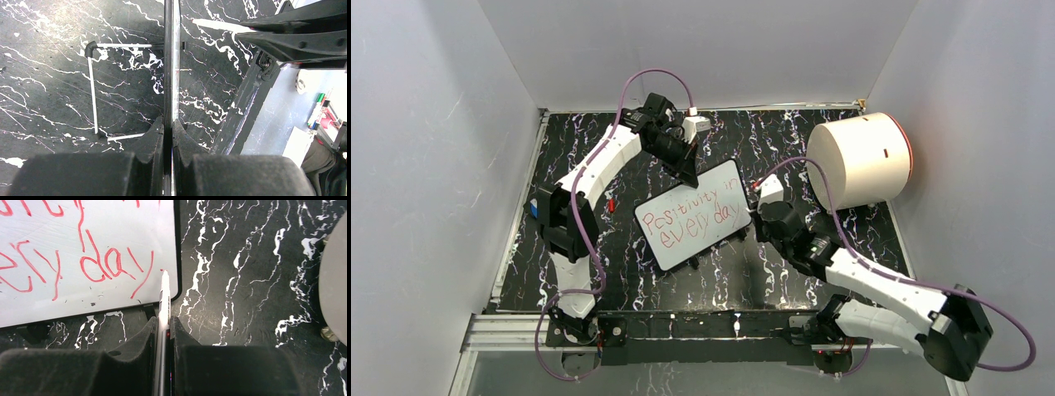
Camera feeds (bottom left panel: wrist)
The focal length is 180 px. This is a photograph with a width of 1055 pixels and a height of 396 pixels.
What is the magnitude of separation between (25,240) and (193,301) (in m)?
0.21

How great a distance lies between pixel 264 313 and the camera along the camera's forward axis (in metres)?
0.28

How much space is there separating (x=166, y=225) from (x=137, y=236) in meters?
0.03

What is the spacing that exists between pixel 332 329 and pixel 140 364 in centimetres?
28.3

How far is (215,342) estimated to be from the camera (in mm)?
264

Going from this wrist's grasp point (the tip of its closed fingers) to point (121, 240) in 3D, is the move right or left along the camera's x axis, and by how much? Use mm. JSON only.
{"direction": "left", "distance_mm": 44}

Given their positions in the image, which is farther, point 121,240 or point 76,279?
point 76,279

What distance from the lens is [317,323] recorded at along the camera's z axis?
0.28m

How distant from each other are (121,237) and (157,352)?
0.393 ft

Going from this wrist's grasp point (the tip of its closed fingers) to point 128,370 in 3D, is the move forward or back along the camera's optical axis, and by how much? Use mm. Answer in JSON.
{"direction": "back", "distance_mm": 100}

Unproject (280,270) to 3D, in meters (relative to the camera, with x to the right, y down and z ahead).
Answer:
(0.175, -0.048, 0.288)

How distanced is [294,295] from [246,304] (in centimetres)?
8.1

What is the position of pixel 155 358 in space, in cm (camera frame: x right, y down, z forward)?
(-1.1, 3.5, 10.7)

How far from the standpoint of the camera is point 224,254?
287 mm

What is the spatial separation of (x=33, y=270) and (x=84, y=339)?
116 millimetres

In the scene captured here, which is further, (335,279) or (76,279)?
(335,279)

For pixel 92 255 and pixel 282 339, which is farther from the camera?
pixel 282 339

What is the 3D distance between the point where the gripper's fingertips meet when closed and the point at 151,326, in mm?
30

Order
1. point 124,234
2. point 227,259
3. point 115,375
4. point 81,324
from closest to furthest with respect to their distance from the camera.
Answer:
1. point 115,375
2. point 124,234
3. point 81,324
4. point 227,259

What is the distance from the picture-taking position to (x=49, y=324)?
25.6 centimetres

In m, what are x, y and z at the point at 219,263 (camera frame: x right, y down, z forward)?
(0.074, -0.058, 0.284)

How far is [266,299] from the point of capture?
279 millimetres

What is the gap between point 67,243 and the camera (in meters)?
0.17

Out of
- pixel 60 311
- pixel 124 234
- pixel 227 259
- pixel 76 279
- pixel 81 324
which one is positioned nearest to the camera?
pixel 124 234

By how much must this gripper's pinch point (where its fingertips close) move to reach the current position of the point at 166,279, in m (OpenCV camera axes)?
(0.001, -0.037, 0.026)

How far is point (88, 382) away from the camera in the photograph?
0.03m

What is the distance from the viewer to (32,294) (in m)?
0.20
